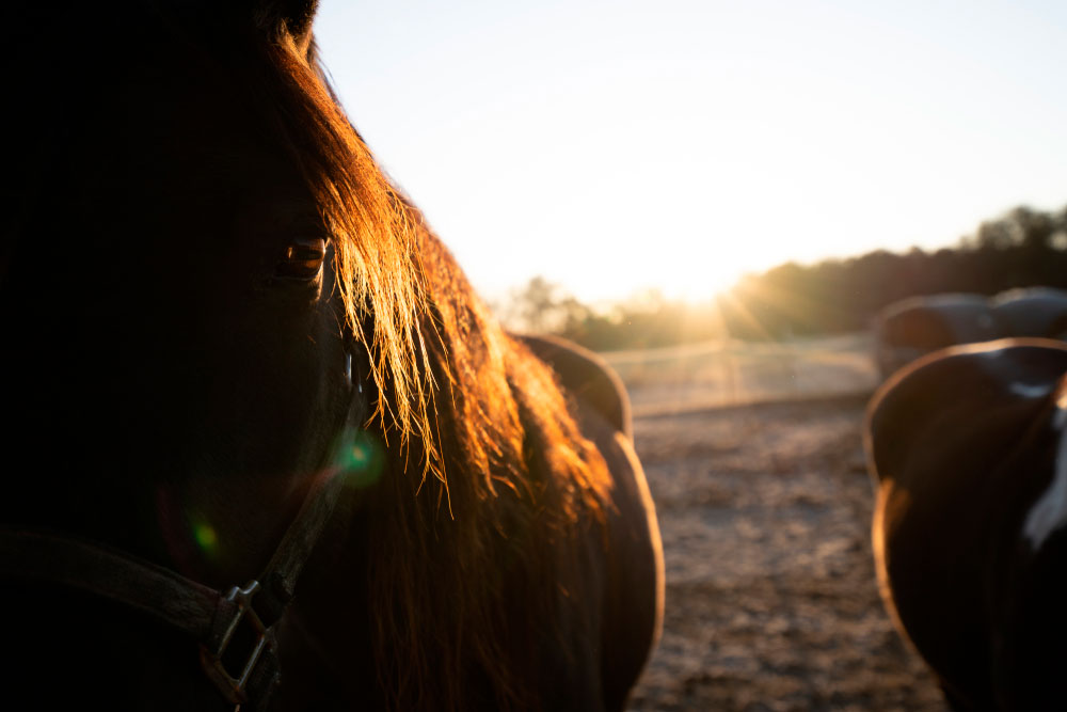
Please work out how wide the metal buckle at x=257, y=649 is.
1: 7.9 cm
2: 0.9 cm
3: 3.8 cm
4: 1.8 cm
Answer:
3
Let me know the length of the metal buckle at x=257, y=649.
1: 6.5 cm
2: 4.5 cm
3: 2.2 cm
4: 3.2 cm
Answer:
1
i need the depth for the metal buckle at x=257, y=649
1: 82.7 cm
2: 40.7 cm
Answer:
2
